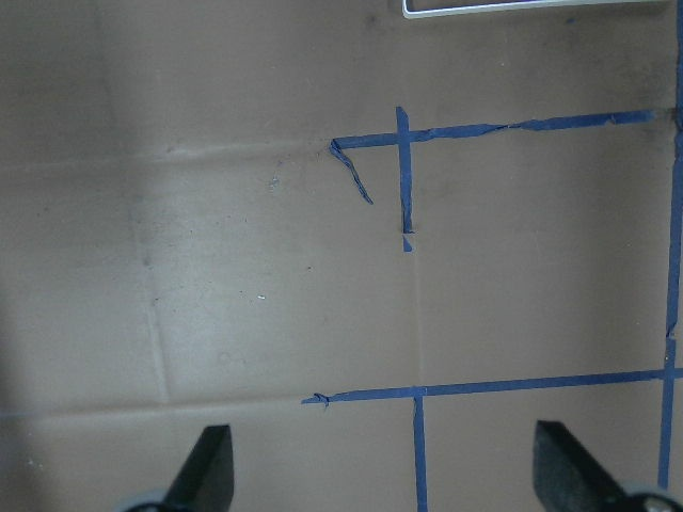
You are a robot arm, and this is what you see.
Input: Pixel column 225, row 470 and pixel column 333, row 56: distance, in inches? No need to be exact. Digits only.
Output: 14
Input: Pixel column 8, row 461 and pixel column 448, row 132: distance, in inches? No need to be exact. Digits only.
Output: 22
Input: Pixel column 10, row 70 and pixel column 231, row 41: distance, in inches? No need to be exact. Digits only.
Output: 8
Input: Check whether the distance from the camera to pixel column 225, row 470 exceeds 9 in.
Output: no
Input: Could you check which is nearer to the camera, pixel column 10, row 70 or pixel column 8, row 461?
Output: pixel column 10, row 70
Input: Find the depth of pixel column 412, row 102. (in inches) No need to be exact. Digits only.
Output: 17
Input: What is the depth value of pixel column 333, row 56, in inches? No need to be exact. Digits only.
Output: 17
